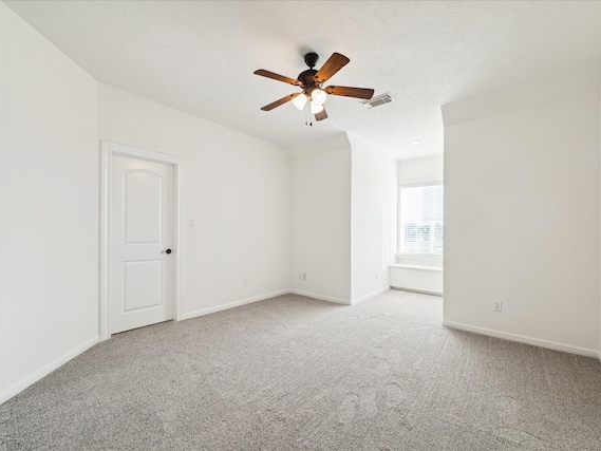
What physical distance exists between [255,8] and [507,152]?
304 centimetres

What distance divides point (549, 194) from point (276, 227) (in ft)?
12.5

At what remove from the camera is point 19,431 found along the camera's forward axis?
5.45ft

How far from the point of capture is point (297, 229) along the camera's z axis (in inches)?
206

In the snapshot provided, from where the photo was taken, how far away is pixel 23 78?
2111 millimetres

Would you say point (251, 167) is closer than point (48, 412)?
No

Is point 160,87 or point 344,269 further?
point 344,269

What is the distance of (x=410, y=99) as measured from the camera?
3231 mm

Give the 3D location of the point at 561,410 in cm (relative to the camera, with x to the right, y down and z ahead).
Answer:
(181, 128, 191)

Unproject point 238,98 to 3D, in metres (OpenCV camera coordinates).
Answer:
(-0.74, -1.51, 3.24)

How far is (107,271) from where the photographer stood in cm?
301

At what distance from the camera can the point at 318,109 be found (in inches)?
98.3

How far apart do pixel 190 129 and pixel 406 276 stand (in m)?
4.70

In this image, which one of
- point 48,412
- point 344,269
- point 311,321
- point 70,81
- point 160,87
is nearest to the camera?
point 48,412

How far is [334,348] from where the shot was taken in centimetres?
291

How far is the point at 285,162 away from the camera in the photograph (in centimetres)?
529

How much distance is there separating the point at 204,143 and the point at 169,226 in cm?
129

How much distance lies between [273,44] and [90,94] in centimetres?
204

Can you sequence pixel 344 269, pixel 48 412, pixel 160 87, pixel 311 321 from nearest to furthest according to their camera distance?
1. pixel 48 412
2. pixel 160 87
3. pixel 311 321
4. pixel 344 269

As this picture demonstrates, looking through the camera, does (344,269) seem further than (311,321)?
Yes

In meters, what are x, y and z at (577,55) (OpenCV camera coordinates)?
(2.39, -1.47, 2.39)

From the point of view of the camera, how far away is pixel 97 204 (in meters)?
2.93

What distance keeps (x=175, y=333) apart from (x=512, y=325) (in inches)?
153
